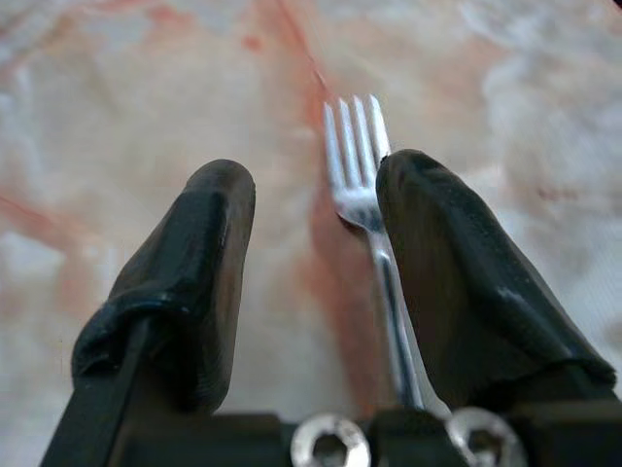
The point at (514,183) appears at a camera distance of 0.143 meters.
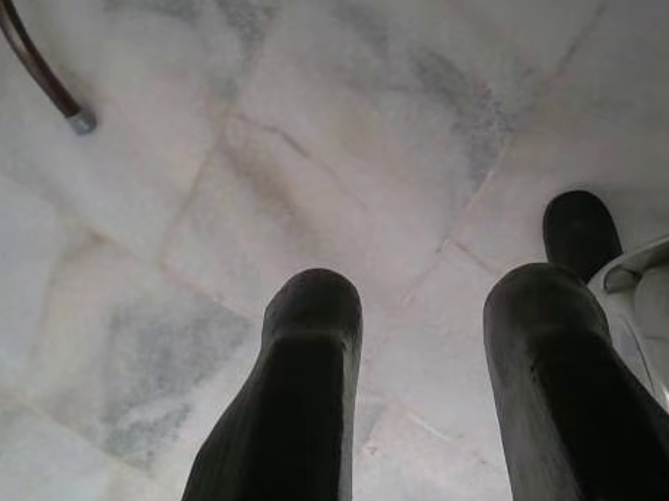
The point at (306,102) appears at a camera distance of 0.632 meters.
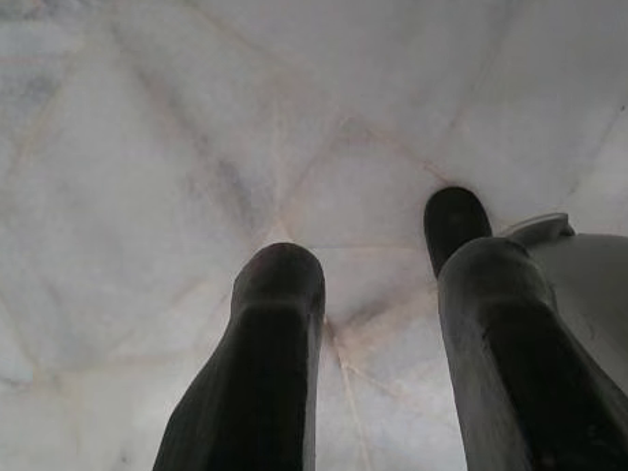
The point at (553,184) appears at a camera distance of 0.574 meters.
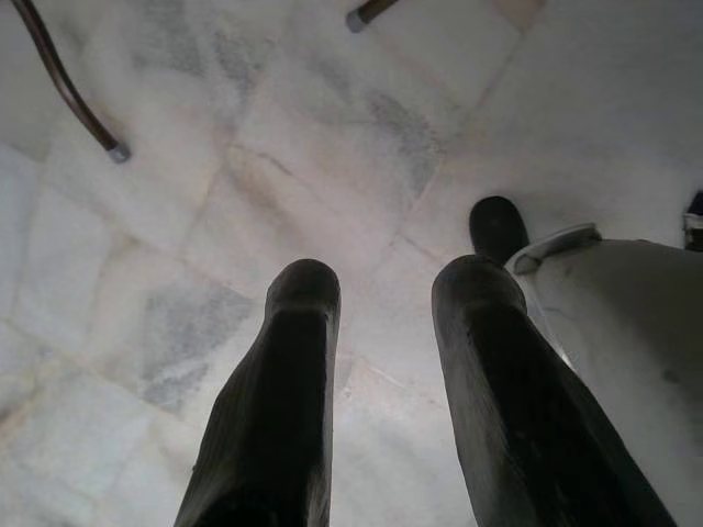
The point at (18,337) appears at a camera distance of 0.750 meters.
